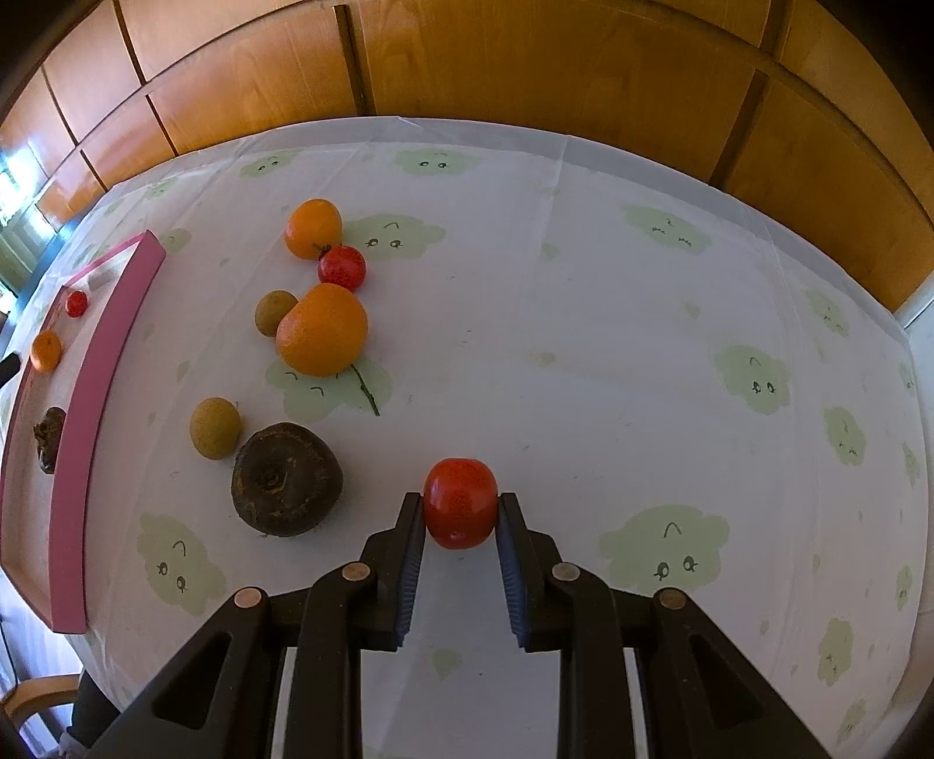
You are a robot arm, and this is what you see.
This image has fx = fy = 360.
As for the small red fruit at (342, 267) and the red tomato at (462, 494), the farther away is the small red fruit.
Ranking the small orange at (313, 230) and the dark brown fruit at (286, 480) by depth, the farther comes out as the small orange.
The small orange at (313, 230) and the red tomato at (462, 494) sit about sixteen centimetres from each other.
